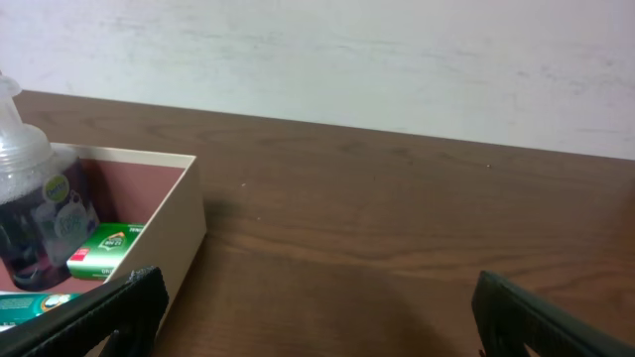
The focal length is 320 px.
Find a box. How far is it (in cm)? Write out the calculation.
Position in the image: (144, 181)
Edges: (132, 151), (172, 301)
Apparent size = √((172 - 132)² + (301 - 151)²) = 155 px
Actual size ≈ 13.9 cm
Distance = focal length × actual size / apparent size = 320 × 13.9 / 155 = 28.7 cm
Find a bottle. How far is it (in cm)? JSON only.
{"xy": [50, 221], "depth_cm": 24.8}
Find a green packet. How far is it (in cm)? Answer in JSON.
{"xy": [97, 257], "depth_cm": 26.2}
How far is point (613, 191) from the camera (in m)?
0.479
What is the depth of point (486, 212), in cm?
41.0
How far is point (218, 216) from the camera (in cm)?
36.4
